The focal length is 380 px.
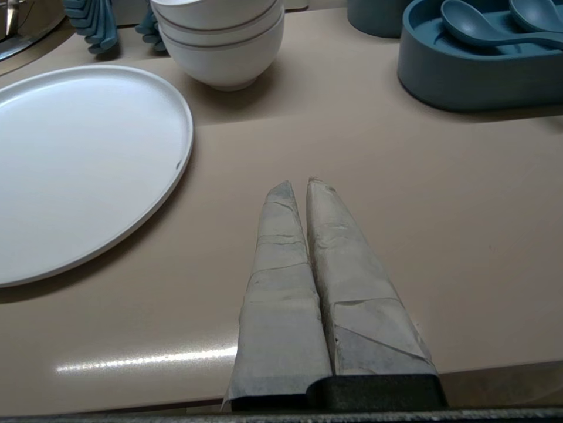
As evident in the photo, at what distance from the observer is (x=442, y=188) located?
28.9 centimetres

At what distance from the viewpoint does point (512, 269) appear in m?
0.245

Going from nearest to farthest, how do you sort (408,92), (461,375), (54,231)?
(461,375) → (54,231) → (408,92)

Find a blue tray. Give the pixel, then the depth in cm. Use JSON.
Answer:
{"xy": [513, 76], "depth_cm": 30.2}

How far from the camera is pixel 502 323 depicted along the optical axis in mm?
224

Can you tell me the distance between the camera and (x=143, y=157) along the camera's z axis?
0.317 m

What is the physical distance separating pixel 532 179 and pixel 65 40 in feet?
1.696

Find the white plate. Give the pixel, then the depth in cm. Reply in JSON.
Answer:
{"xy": [38, 171], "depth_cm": 31.7}

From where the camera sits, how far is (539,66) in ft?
0.970

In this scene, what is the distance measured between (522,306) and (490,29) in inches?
10.11

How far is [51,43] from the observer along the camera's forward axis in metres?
0.449

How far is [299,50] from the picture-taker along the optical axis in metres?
0.410

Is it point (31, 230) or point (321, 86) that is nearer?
point (31, 230)

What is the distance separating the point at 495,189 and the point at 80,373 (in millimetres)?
308

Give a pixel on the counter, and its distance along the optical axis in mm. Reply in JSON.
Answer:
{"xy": [426, 207], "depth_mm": 279}

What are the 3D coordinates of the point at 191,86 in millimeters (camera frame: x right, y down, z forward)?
(-92, -127, 384)

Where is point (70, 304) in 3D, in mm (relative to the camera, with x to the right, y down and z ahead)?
(-140, 61, 246)

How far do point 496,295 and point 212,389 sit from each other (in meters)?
0.180

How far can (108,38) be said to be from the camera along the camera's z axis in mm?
414

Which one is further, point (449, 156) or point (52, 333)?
point (449, 156)
